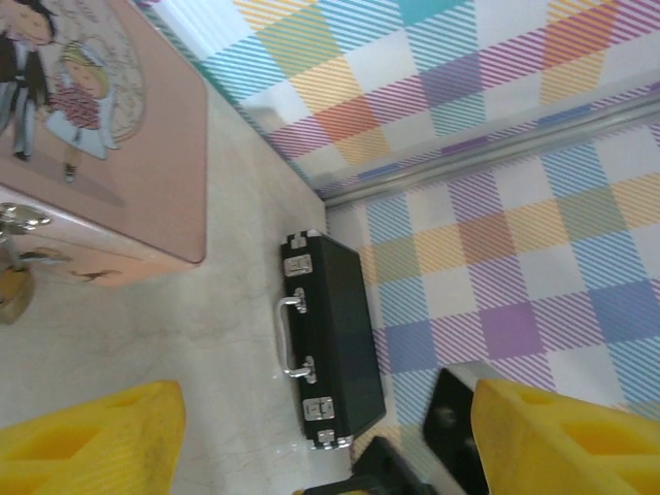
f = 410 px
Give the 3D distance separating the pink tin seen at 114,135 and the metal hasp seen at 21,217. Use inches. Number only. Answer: 3.0
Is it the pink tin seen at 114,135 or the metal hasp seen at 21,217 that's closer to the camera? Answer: metal hasp
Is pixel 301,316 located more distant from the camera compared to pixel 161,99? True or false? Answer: True
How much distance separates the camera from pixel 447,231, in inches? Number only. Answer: 31.3
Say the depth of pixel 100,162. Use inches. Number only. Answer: 9.0
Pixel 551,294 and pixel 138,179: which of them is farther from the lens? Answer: pixel 551,294
